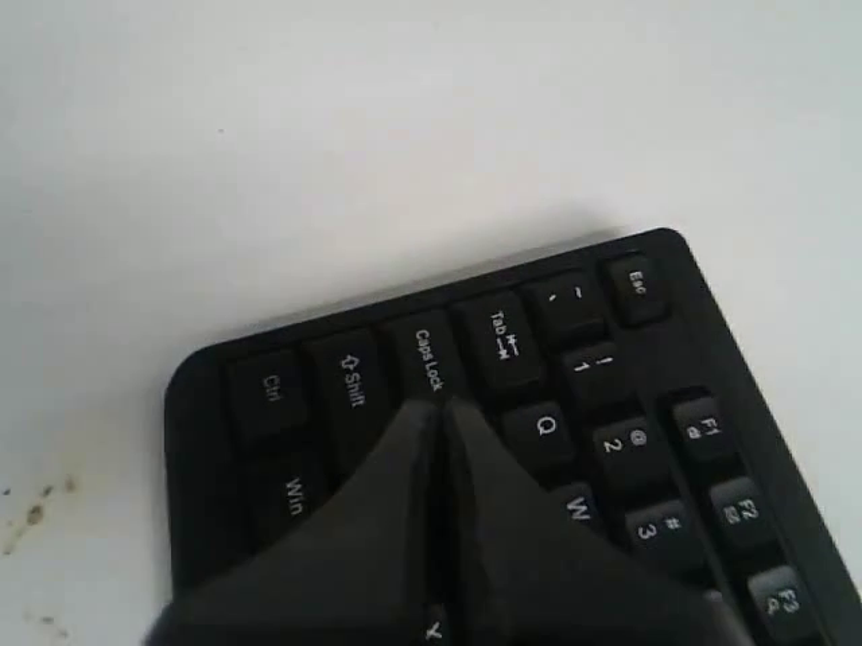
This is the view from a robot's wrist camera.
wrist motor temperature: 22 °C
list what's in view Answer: black keyboard, white surface with brown specks, dark gripper jaws
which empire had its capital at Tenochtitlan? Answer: the Aztec Empire
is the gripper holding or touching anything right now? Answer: It doesn't seem to be holding anything; the dark jaws are over the keyboard, but I can't tell if they touch it.
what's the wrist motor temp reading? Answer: The wrist motor temperature is 22 °C.
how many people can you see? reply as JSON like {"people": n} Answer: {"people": 0}
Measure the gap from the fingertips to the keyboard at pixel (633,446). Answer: Around 2.2 inches to the keyboard at pixel (633,446).
